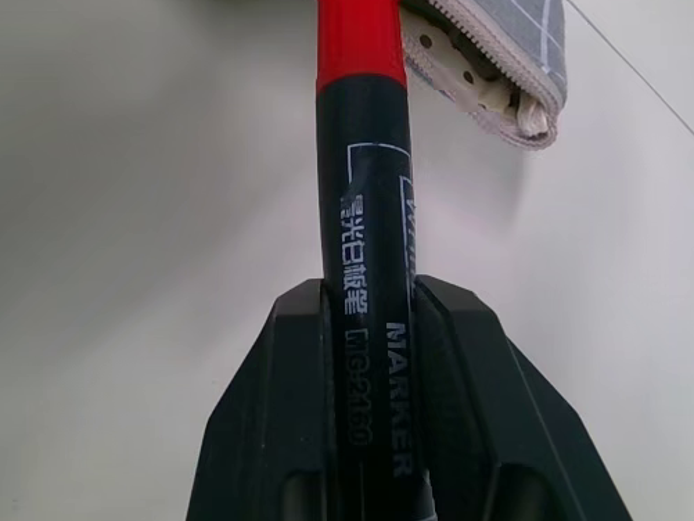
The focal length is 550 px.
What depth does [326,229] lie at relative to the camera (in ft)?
0.302

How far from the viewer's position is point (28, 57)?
0.486 feet

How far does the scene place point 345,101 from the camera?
9.5 cm

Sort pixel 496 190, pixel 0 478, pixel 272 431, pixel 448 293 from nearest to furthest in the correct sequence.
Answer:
pixel 272 431
pixel 448 293
pixel 0 478
pixel 496 190

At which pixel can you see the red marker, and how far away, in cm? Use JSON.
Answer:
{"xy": [365, 232], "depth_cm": 8.8}

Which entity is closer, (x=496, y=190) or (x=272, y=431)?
(x=272, y=431)

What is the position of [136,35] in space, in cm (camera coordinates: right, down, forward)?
(-6.5, -7.0, 16.2)

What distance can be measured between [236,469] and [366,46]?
2.93 inches

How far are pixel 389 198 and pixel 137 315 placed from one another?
8.2 cm

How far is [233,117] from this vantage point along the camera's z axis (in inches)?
6.55

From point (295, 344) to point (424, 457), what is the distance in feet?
0.085

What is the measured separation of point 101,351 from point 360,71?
0.304 feet

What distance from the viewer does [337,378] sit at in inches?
3.19

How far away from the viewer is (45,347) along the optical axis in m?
0.129

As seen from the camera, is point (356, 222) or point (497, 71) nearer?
point (356, 222)

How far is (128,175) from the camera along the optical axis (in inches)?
5.89

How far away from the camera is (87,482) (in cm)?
12.3

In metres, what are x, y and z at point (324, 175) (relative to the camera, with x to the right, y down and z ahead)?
(-0.004, -0.015, 0.094)
